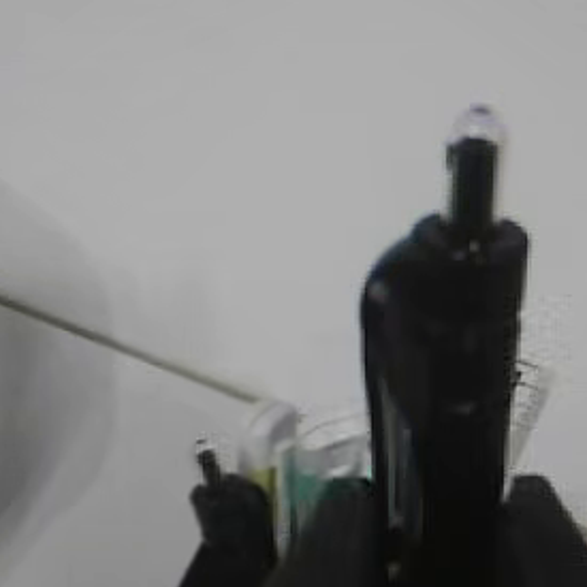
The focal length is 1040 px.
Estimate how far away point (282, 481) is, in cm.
23.5
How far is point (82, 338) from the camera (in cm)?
37.5
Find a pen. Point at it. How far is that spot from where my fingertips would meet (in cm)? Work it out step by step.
Where the fingertips would meet: pixel (430, 507), depth: about 12.1 cm
Pen: pixel (442, 295), depth: about 9.6 cm
Forward = object depth - fingertip depth = 9.6 - 12.1 = -2.5 cm
Right of the fingertips: about 0.1 cm
Down from the fingertips: about -2.5 cm
Distance = sqrt(forward^2 + right^2 + down^2) = sqrt((-2.5)^2 + 0.1^2 + (-2.5)^2) = 3.5 cm
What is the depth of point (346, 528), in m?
0.102
